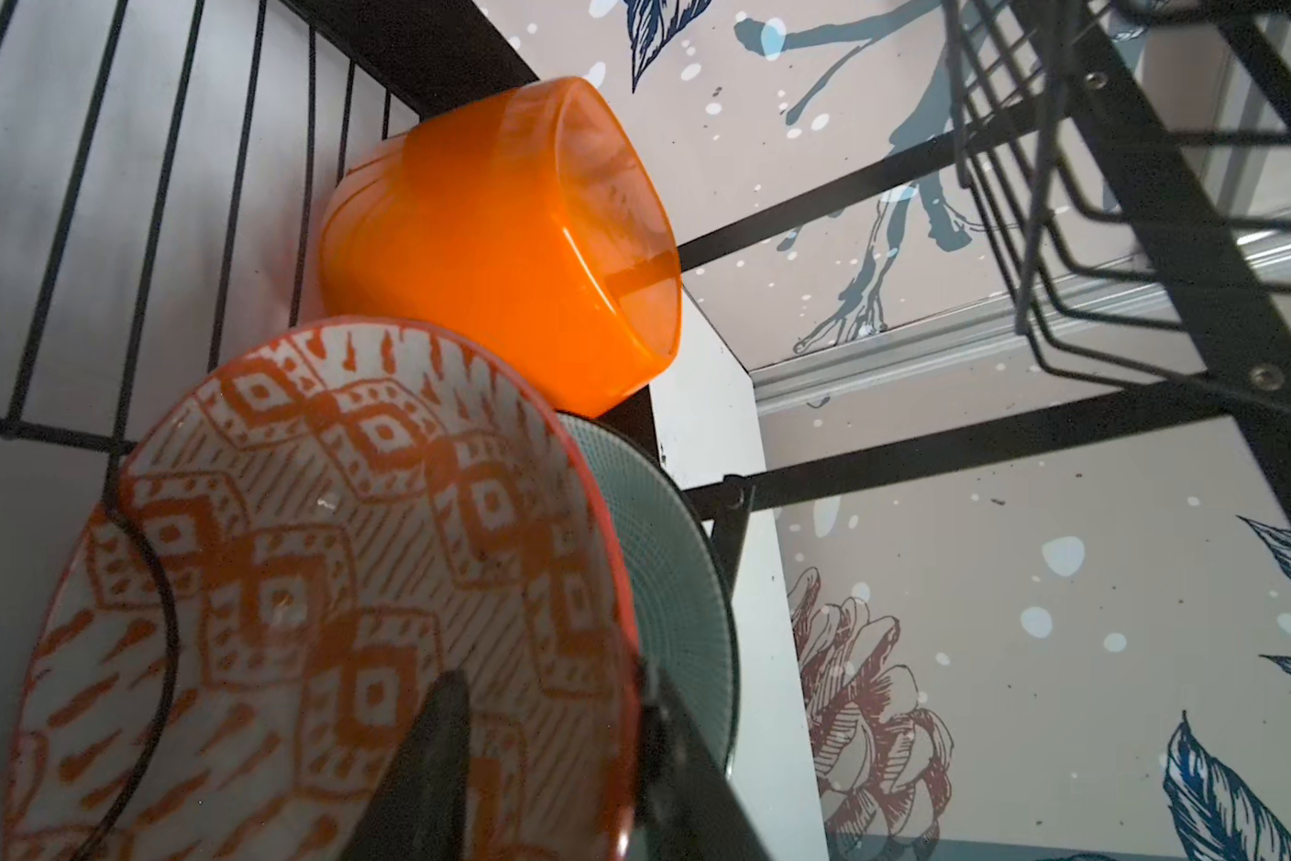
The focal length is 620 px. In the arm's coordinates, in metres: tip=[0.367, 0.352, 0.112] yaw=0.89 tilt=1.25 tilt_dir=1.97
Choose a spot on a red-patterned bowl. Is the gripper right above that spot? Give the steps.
Red-patterned bowl: pixel (335, 512)
Spot straight below the gripper: (523, 698)
Error right in the image ≈ -0.006 m
Error up in the image ≈ 0.033 m
Image right, in the arm's axes = (cos(yaw), sin(yaw)) = (cos(0.89), sin(0.89)) = (0.629, 0.777)
Image up, in the arm's axes = (-sin(yaw), cos(yaw)) = (-0.777, 0.629)
Move = error right × image right + error up × image up = -0.006 × (0.629, 0.777) + 0.033 × (-0.777, 0.629) = (-0.029, 0.016) m
New position = tip + move = (0.367, 0.352) + (-0.029, 0.016) = (0.338, 0.368) m
Distance to move = √((-0.029)² + 0.016²) = 0.033 m
Lined up (within 0.02 m)? 0.033 ≥ 0.02, so no
